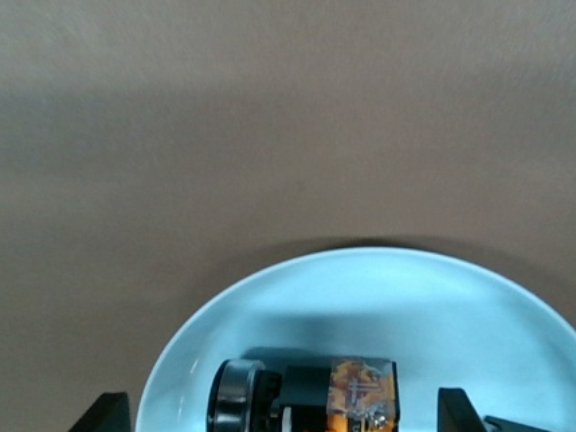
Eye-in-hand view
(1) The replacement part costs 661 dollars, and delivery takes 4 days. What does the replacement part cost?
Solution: 661 dollars
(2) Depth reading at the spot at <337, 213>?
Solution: around 19.0 cm
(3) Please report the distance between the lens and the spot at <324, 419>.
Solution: around 17.4 cm
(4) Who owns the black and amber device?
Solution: The photo can't show that.
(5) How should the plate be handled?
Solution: Gently, keeping it level.
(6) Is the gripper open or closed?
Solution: The gripper is open, with its fingers apart.
